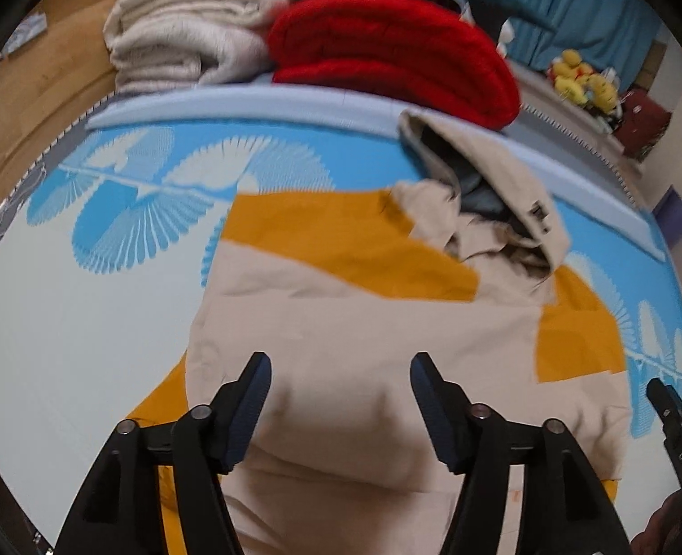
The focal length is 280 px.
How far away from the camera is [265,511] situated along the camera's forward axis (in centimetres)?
15.4

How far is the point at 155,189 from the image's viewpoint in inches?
12.65

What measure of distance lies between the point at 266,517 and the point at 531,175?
19.91 inches

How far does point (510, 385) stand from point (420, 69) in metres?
0.57

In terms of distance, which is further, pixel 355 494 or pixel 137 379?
pixel 137 379

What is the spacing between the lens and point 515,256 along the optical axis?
0.993 ft

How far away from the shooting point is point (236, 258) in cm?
24.2

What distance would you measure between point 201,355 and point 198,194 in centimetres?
22.7

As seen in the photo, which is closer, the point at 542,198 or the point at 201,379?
the point at 201,379

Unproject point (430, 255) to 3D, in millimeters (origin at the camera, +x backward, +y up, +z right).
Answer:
(-254, 22, 85)

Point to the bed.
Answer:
(73, 339)

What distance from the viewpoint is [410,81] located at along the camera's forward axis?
0.46 metres

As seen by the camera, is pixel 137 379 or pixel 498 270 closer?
pixel 137 379

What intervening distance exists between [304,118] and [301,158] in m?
0.11

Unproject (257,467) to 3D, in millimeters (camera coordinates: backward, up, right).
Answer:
(-169, -146, -65)

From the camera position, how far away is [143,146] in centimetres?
37.7

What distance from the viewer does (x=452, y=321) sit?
0.769 feet

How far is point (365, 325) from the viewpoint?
0.23 m
